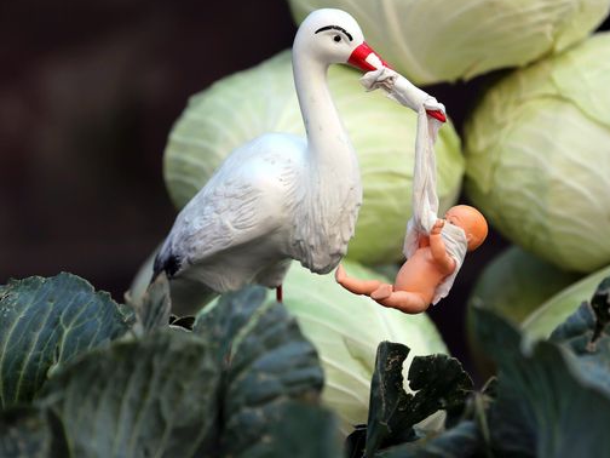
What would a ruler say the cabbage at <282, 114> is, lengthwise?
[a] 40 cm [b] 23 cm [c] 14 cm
b
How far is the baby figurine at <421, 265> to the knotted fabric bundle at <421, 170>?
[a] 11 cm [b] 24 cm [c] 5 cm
c
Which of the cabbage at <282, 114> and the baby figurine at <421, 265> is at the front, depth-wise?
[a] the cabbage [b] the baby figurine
b
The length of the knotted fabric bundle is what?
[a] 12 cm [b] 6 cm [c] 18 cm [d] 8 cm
a
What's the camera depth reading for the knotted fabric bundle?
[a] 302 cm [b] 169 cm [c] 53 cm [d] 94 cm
d
